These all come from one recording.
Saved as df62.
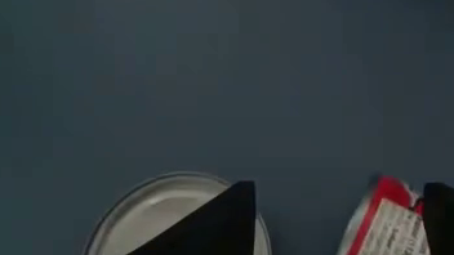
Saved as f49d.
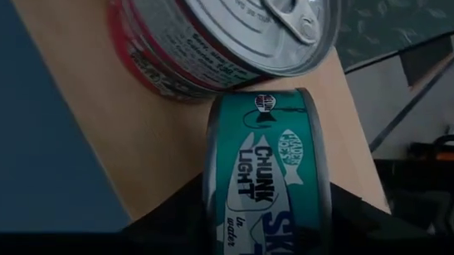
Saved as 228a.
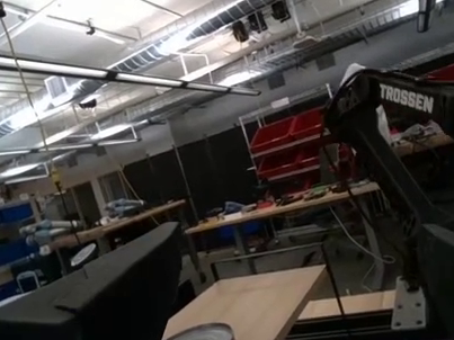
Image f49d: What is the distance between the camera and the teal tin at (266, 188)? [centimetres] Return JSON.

{"answer_cm": 7.0}

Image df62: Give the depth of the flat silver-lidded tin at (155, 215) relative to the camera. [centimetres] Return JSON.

{"answer_cm": 20.9}

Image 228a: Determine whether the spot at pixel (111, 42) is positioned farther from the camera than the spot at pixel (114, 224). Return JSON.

{"answer": true}

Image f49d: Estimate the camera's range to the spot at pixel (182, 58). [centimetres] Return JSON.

{"answer_cm": 8.6}

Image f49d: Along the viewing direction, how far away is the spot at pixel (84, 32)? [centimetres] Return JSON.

{"answer_cm": 10.5}

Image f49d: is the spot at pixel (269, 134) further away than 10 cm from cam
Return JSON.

{"answer": false}

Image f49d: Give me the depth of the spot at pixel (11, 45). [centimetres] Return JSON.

{"answer_cm": 9.8}

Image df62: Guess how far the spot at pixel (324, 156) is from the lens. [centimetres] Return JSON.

{"answer_cm": 24.6}

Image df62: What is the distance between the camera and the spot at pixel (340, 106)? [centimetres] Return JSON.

{"answer_cm": 25.8}

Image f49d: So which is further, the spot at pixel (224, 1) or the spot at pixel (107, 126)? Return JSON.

{"answer": "spot at pixel (107, 126)"}

